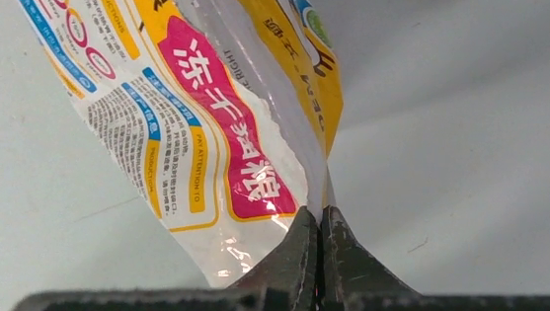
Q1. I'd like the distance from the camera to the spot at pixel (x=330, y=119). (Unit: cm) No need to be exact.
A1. That's 20 cm.

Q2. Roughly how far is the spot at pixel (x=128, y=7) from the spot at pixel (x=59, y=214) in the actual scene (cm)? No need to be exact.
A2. That's roughly 27 cm.

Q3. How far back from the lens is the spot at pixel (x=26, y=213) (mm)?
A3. It's about 386 mm away.

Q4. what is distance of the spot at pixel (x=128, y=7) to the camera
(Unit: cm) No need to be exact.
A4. Somewhere near 18 cm.

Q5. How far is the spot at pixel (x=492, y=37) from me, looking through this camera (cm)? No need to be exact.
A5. Roughly 45 cm.

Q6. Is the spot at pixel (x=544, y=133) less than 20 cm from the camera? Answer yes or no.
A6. no

